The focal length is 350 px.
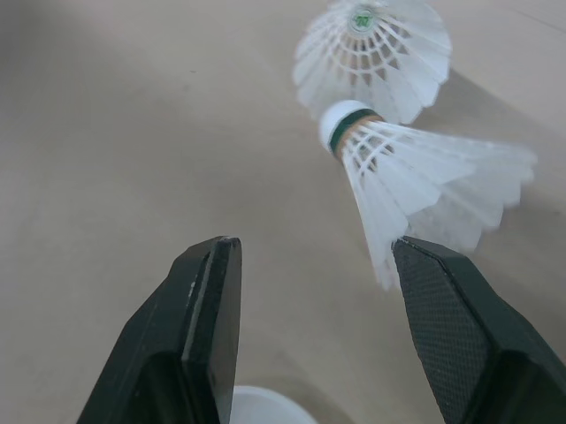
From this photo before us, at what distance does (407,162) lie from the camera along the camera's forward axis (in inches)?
4.99

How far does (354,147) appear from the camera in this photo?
0.135 m

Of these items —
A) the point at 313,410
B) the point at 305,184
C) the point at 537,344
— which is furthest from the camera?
the point at 305,184

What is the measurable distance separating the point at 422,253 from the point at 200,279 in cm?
5.2

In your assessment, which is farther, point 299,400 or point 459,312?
point 299,400

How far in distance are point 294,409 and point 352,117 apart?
11.1 centimetres

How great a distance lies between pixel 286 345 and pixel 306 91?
112 millimetres

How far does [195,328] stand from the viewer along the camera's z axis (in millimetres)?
61

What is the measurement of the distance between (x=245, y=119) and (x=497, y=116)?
123mm

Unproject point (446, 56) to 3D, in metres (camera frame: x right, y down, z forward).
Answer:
(0.066, -0.064, 0.138)

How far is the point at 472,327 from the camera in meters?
0.062

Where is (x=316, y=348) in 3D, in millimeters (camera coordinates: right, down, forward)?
(11, 46, 119)

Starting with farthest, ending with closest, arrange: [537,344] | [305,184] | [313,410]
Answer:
1. [305,184]
2. [313,410]
3. [537,344]

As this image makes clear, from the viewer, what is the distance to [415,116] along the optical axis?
0.154 meters

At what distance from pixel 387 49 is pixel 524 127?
0.240 ft

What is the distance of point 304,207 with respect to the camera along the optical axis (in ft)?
0.495

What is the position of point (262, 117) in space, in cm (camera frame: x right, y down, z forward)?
(-1.1, -5.1, 18.0)

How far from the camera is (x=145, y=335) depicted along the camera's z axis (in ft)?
0.198

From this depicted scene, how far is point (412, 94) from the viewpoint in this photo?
15.4 cm

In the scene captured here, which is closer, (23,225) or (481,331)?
(481,331)

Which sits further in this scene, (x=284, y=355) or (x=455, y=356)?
(x=284, y=355)

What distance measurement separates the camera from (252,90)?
0.189 meters

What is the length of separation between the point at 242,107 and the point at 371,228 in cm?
10.0
